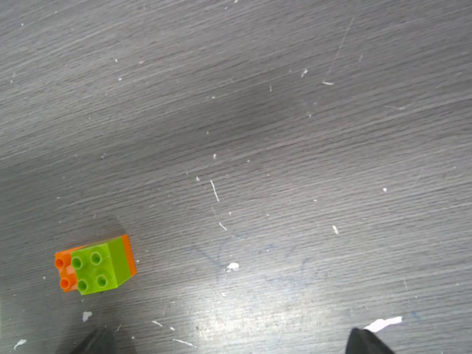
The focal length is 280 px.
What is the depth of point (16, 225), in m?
0.255
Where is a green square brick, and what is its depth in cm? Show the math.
Position in the image: (100, 266)
Opposite edges: (95, 245), (106, 289)
Size in pixels = sqrt((106 - 95)**2 + (289 - 245)**2) = 45 px
True size ~ 3.1 cm
Depth = focal length * true size / size in pixels = 280 * 3.1 / 45 = 19.3 cm
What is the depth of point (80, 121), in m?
0.236
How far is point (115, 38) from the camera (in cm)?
22.5
